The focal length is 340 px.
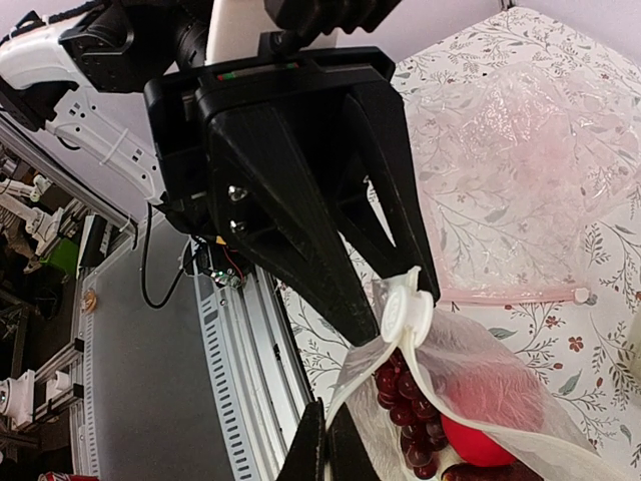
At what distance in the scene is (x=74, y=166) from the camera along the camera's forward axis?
0.554 metres

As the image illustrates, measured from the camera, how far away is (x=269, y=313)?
0.445 meters

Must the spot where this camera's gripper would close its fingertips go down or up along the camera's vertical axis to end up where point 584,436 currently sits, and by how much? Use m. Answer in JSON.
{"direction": "down", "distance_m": 0.133}

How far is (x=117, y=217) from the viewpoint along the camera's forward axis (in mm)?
671

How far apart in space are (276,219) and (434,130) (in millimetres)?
444

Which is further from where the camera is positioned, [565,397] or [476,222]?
[476,222]

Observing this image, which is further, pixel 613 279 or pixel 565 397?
pixel 613 279

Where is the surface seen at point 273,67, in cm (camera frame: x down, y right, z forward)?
(-6.1, -1.7, 11.1)

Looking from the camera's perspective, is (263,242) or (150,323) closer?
(263,242)

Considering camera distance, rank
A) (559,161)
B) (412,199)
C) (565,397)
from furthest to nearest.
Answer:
(559,161) → (565,397) → (412,199)

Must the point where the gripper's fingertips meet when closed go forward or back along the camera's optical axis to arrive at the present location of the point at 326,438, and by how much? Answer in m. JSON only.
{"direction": "back", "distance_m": 0.019}

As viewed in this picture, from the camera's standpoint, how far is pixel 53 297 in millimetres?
2391

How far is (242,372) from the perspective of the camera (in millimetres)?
417

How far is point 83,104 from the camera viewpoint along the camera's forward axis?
1.071 feet

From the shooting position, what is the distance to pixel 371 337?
0.098 meters

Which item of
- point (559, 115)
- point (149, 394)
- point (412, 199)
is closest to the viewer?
point (412, 199)

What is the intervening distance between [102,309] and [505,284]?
0.760 meters

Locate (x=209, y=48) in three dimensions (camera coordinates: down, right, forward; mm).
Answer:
(-77, -46, 119)

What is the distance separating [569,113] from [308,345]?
1.586 ft

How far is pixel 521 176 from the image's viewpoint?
1.230ft

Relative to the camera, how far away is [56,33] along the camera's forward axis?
16.6cm

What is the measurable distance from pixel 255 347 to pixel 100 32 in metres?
0.387

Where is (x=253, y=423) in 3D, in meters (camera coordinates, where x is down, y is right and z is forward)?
(0.227, -0.084, 0.373)

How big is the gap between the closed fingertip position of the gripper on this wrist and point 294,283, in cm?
4.6

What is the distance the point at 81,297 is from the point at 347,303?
88.7 centimetres

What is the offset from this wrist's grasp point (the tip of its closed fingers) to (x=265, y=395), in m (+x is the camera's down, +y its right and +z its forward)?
(0.140, -0.070, 0.293)

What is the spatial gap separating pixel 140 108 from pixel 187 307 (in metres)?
0.380
